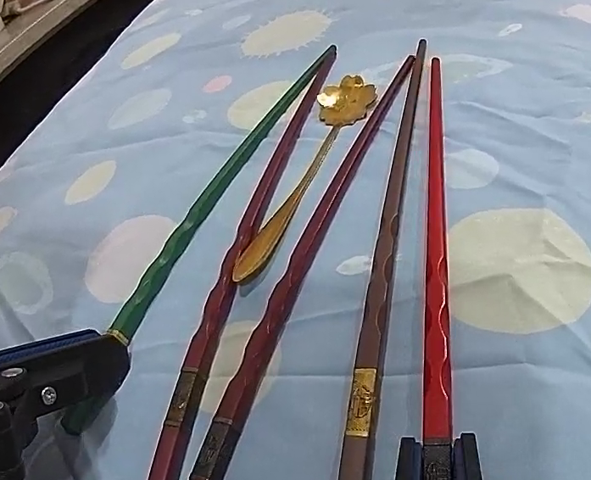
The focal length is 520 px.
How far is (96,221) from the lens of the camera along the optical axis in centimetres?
24.9

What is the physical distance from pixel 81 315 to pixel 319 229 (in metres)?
0.10

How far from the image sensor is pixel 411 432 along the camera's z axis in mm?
125

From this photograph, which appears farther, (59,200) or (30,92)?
(30,92)

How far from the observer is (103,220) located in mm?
247

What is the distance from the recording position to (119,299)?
7.97 inches

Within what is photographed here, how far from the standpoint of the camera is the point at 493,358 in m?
0.13

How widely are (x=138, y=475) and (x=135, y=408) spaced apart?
0.078 ft

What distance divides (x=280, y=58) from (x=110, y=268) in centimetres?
16.3

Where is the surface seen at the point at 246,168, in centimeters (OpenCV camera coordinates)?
(-2.3, -3.2, 23.3)

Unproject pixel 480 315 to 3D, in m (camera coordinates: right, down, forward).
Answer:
(0.052, 0.021, 0.142)

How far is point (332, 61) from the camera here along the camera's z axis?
0.28 meters

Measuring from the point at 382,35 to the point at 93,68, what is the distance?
28.5cm

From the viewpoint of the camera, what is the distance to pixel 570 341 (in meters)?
0.13

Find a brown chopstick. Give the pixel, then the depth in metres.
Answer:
(386, 257), 0.169 metres

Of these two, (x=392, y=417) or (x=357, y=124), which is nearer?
(x=392, y=417)

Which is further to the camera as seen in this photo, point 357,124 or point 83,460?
point 357,124

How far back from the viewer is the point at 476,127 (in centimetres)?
20.3

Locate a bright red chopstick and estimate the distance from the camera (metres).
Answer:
(434,257), 0.158 metres
